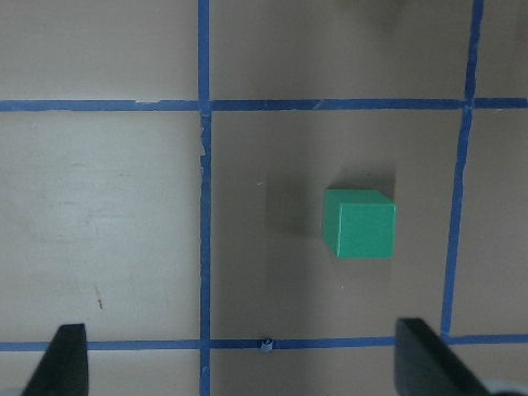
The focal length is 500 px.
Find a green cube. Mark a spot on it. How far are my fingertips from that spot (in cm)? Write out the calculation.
Where the fingertips would meet: at (236, 332), depth ≈ 16.0 cm
Green cube: at (358, 217), depth ≈ 42.8 cm
Forward = object depth - fingertip depth = 42.8 - 16.0 = 26.8 cm
Right of the fingertips ≈ 12.4 cm
Down from the fingertips ≈ -0.2 cm
Total distance = √(forward² + right² + down²) = √(26.8² + 12.4² + (-0.2)²) = 29.5 cm
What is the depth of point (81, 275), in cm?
48.6
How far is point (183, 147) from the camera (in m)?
0.46
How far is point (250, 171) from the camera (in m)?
0.47
